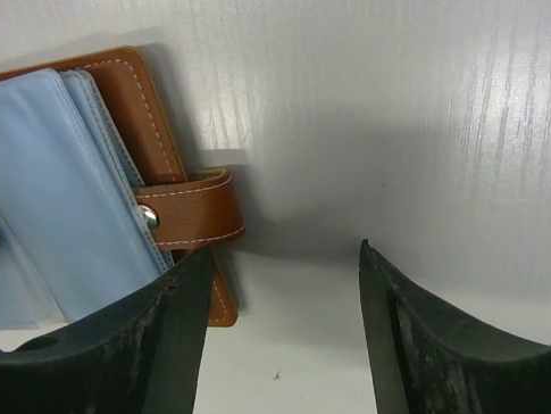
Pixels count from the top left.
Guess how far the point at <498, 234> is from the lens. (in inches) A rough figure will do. About 5 in.
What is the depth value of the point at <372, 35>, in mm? Around 116 mm.
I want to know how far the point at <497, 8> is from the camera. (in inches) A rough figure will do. 4 in from the camera.
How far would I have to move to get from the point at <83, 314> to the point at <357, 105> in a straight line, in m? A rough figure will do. Just about 0.13 m.
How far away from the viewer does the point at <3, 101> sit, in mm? Depth: 135 mm.
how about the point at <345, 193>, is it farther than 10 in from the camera no
